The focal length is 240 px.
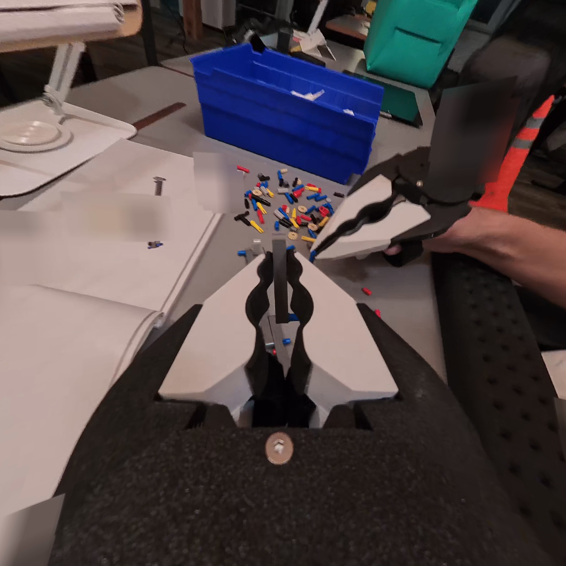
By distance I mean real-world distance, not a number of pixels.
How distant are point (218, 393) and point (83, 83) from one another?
113.47 inches

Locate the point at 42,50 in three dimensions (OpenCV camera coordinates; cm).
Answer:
(-220.3, -212.7, 217.3)

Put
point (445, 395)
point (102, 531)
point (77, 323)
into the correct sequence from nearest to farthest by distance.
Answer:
point (102, 531)
point (445, 395)
point (77, 323)

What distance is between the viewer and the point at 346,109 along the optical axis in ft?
1.582

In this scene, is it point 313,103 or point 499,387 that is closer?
point 499,387

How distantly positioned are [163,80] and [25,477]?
0.708 meters

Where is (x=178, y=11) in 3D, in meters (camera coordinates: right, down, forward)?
(-1.727, -4.498, 3.936)

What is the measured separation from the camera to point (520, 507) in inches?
6.27

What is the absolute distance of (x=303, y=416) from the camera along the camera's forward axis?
186mm

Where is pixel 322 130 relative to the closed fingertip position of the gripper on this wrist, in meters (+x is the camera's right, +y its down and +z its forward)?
(0.058, -0.211, 0.197)

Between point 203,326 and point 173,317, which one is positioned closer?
point 203,326

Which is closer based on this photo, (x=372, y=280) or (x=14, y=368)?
(x=14, y=368)

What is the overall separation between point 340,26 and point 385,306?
9.045 ft

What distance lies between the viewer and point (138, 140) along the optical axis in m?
0.377

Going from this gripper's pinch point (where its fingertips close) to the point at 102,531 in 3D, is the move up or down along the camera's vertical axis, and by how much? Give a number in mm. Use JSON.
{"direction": "down", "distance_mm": 55}

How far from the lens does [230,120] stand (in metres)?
0.386

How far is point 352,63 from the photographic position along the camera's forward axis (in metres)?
1.046

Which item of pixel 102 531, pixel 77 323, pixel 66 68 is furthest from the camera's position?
pixel 66 68

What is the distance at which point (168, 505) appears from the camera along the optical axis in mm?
42

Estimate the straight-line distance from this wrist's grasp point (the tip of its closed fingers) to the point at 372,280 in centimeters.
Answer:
17.4

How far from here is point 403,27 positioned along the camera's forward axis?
0.875 metres

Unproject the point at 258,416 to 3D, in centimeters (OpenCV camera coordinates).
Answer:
(-1.9, 10.1, 18.1)

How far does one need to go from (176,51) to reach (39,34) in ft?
12.613

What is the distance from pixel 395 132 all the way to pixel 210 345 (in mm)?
754

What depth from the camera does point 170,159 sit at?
0.354 meters

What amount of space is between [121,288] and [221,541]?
230mm

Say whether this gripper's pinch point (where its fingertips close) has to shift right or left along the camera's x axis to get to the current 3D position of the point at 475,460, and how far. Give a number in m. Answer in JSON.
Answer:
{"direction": "right", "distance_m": 0.042}
